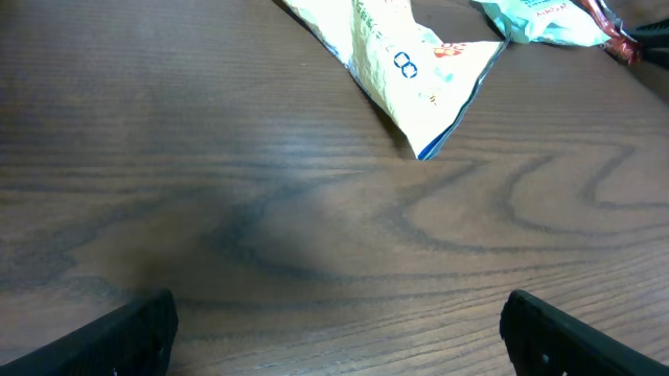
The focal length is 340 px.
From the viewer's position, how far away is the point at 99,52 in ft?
0.722

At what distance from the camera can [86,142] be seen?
0.196 metres

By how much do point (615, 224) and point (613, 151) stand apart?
0.082 metres

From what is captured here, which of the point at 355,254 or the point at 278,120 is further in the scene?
the point at 278,120

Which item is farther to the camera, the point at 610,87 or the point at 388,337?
the point at 610,87

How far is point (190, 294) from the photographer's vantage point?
0.594 feet

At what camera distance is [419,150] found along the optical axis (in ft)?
0.744

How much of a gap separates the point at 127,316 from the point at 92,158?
0.155 m

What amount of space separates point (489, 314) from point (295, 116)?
0.624ft

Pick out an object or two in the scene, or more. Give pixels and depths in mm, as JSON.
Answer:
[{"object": "yellow snack bag", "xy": [402, 63], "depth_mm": 223}]

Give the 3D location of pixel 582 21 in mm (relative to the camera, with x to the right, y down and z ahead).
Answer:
(256, -174, 349)

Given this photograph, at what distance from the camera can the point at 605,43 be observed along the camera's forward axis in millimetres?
391

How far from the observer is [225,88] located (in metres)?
0.236

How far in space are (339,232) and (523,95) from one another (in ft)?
0.781

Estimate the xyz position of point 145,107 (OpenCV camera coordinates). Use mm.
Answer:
(-122, -52, 215)

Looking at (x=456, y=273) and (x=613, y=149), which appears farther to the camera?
(x=613, y=149)

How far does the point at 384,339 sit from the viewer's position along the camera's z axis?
0.200m

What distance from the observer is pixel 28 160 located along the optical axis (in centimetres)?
18.4
